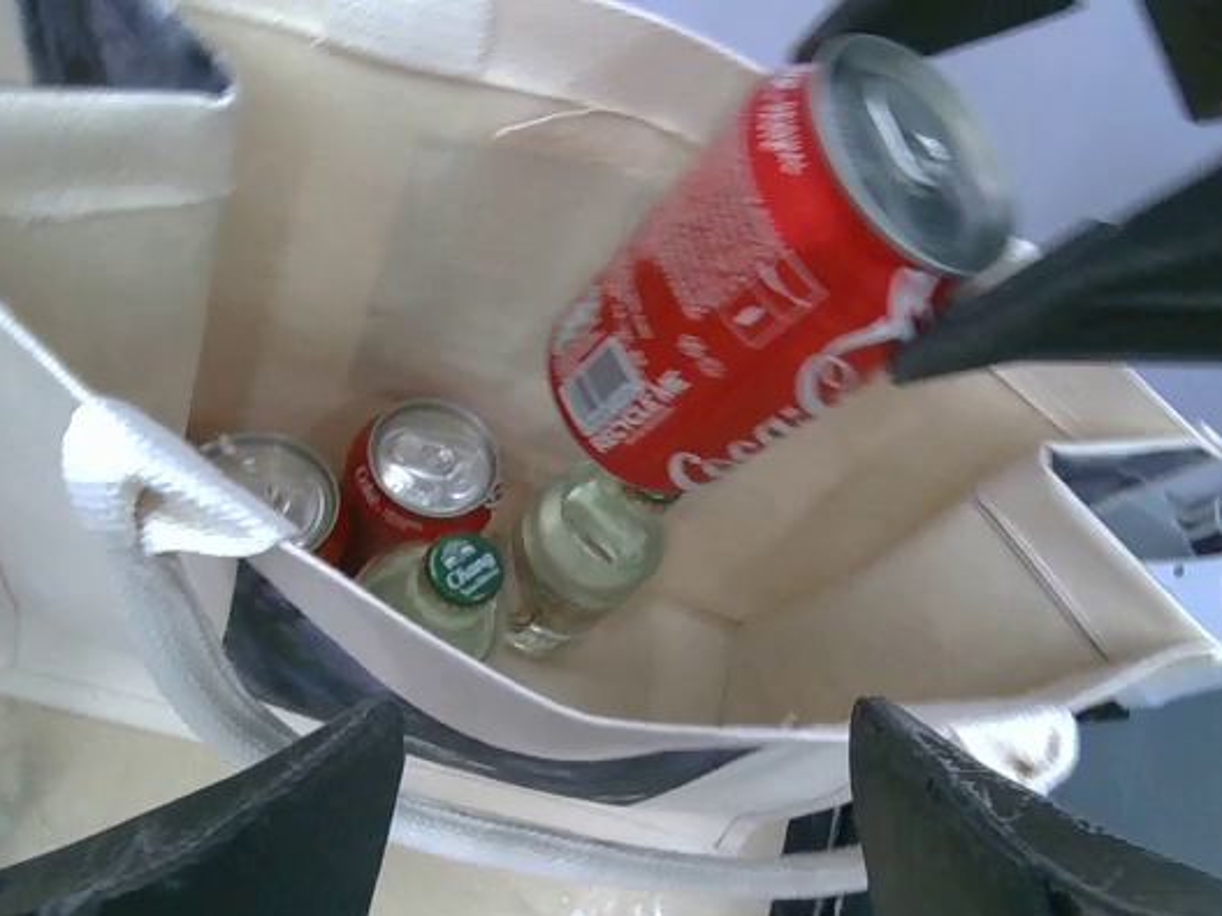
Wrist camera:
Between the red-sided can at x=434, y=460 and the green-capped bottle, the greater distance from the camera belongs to the red-sided can.
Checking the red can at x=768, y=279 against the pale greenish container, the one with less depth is the red can.
